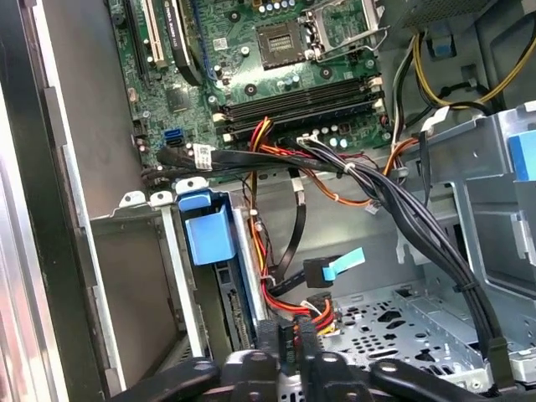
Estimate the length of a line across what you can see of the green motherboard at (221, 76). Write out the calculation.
Physical span ≈ 24.6 cm
Opposite edges: (125, 83), (377, 65)
Span in the image = √((377 − 125)² + (83 − 65)²) = 253 px
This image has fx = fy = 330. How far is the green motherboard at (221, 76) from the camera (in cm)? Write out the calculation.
Depth = focal length × physical span ÷ span in the image = 330 × 24.6 ÷ 253 = 32.1 cm
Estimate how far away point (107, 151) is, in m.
0.262
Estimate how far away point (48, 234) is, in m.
0.168
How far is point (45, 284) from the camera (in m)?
0.168
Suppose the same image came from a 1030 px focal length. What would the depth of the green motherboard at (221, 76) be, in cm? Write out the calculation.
Depth = focal length × physical span ÷ span in the image = 1030 × 24.6 ÷ 253 = 100.2 cm
